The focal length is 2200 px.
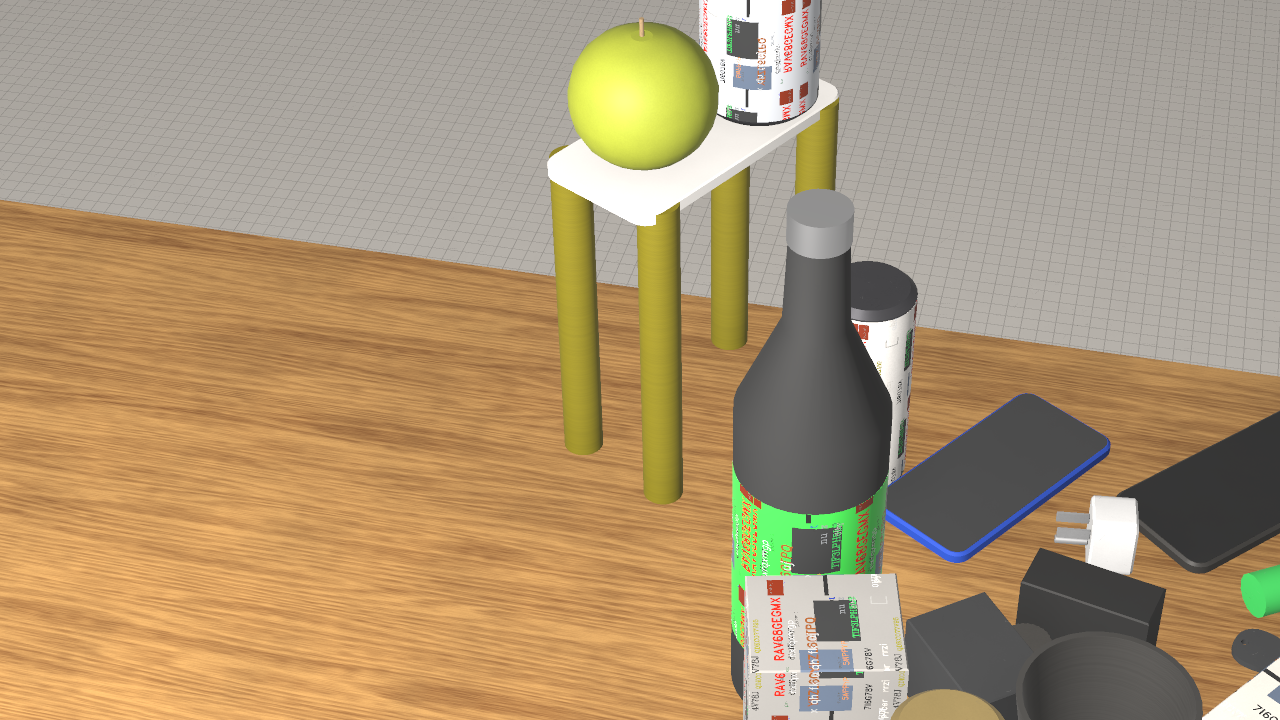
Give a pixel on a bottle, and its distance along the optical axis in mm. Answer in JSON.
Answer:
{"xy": [809, 424], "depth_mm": 1016}

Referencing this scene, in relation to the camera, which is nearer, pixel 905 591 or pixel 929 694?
pixel 929 694

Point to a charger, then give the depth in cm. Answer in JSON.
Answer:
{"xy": [1105, 532], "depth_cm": 119.6}

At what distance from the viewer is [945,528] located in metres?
1.238

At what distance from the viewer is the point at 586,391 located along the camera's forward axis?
127.4 centimetres

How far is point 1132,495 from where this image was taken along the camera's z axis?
1.256m

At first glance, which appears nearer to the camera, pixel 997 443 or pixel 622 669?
pixel 622 669

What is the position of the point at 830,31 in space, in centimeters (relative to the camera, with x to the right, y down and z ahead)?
(27.9, -48.0, 321.7)

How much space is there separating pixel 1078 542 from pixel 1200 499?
0.280 feet

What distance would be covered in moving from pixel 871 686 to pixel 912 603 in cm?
20.1

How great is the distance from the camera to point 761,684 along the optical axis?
1008 mm

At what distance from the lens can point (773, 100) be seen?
3.893 feet

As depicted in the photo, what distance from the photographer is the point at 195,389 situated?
4.458ft

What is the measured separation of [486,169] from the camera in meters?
2.959

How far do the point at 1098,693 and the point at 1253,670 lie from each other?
125 mm

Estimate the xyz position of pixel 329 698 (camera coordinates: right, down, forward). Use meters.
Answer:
(-0.164, 0.178, 1.160)

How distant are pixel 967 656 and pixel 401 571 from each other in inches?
12.83

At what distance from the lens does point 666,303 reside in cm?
117.8

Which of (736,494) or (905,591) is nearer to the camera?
(736,494)
